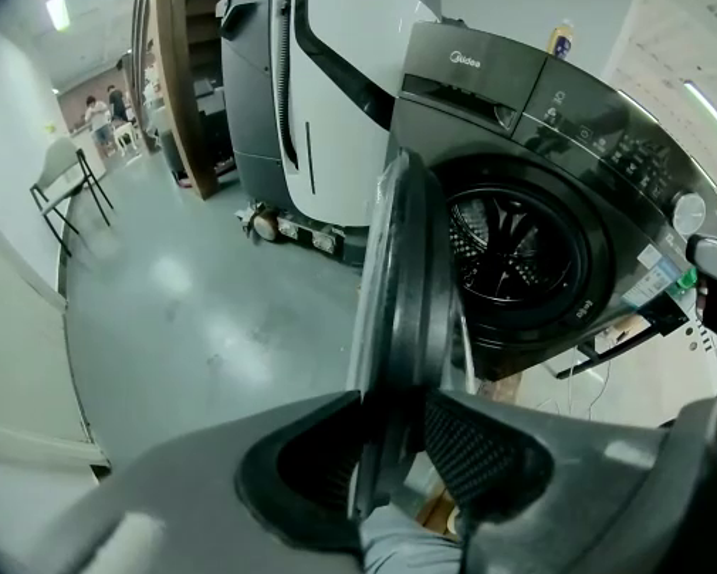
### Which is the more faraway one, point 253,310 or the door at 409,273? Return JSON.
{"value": "point 253,310"}

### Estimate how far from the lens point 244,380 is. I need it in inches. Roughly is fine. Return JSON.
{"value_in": 27}

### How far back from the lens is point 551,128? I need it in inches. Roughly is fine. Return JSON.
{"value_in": 7}

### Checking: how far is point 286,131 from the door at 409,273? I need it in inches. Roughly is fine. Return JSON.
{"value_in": 27}

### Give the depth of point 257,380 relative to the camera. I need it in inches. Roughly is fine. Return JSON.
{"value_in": 27}

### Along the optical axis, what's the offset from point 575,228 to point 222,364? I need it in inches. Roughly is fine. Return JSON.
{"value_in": 19}

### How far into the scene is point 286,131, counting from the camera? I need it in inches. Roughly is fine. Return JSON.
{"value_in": 21}

